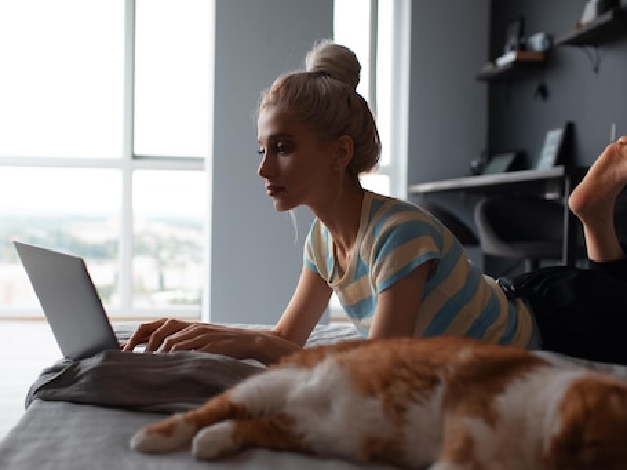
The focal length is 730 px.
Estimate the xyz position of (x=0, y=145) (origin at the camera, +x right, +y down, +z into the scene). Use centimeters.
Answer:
(-225, -64, 516)

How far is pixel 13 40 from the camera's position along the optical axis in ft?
17.0

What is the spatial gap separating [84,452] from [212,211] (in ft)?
10.7

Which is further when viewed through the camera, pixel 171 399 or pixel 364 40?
pixel 364 40

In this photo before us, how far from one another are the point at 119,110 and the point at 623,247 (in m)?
4.02

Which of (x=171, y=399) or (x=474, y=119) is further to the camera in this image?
(x=474, y=119)

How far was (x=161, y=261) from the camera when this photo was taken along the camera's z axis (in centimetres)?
539

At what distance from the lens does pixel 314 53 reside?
1.74 m

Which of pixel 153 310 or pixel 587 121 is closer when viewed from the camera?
pixel 587 121

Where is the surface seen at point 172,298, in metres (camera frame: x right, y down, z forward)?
(-1.05, 0.48, 5.42)

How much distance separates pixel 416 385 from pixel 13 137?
4.94 meters

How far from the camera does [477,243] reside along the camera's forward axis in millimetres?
4406

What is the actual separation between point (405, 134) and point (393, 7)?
982mm

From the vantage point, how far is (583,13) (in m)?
4.16

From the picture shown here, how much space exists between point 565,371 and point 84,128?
4.88 meters

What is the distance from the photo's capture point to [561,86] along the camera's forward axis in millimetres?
4508

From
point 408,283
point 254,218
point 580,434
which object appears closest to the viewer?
point 580,434

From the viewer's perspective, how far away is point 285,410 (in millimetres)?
969

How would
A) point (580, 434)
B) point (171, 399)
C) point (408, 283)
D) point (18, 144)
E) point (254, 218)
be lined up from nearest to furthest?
point (580, 434)
point (171, 399)
point (408, 283)
point (254, 218)
point (18, 144)

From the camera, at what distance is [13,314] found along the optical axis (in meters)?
5.12

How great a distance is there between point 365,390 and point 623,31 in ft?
11.6

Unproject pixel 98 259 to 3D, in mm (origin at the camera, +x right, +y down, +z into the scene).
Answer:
(-1588, 183, 5322)

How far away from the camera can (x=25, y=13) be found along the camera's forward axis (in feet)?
17.0
